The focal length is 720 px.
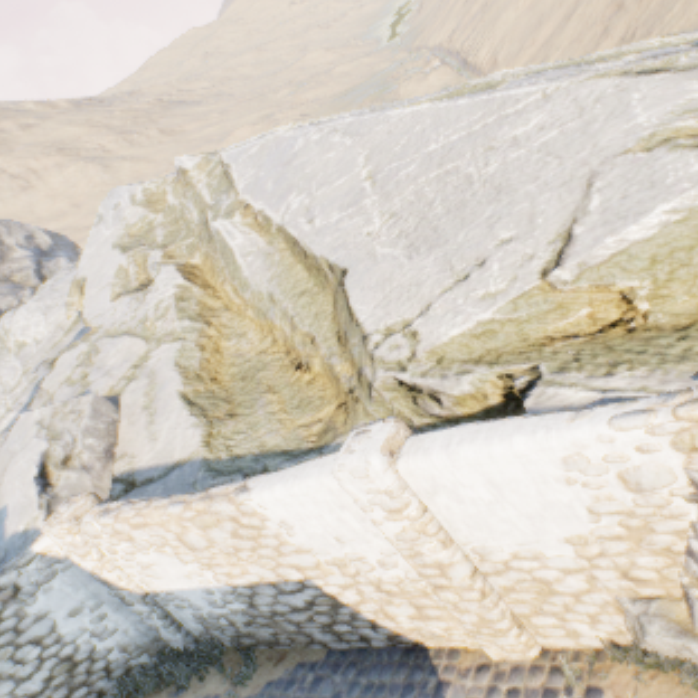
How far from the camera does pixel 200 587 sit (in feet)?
36.4

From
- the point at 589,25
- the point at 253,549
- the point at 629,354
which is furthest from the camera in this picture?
the point at 589,25

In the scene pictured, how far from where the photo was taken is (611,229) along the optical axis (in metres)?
8.04

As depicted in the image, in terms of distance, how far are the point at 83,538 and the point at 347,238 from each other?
611 cm

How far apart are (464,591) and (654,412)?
11.0ft

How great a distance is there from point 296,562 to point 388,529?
2.16m

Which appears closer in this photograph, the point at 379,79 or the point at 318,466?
the point at 318,466

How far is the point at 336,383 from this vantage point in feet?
39.0

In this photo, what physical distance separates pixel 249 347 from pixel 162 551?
466cm

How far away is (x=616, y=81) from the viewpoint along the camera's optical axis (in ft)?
29.6

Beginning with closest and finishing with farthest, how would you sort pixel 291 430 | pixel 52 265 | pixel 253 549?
pixel 253 549, pixel 291 430, pixel 52 265

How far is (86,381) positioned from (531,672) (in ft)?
42.6

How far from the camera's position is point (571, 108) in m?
9.40

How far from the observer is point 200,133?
72525mm

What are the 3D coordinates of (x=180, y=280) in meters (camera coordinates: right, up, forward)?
(-3.66, 1.60, 16.78)

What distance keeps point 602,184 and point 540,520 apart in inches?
168

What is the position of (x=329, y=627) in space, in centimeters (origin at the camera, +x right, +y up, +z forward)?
(-17, -375, 1013)

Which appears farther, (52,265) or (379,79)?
(379,79)

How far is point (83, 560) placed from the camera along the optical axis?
1187cm

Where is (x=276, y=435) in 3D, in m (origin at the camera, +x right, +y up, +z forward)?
(-1.08, -1.36, 12.06)

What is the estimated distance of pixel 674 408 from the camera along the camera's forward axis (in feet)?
17.3

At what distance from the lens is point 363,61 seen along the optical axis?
74.0 m

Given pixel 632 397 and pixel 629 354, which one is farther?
pixel 629 354
